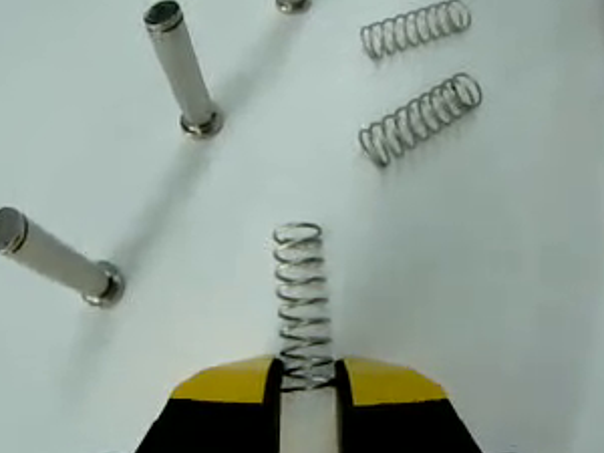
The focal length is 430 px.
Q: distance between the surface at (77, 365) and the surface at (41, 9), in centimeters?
roughly 20.2 centimeters
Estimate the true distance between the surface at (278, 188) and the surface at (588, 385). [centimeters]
roughly 13.9 centimeters
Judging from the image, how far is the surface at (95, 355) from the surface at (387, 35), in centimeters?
roughly 17.7 centimeters
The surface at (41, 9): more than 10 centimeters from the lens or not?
yes
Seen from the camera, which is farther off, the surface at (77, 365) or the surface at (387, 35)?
the surface at (387, 35)
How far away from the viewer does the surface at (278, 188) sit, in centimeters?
roughly 15.1 centimeters
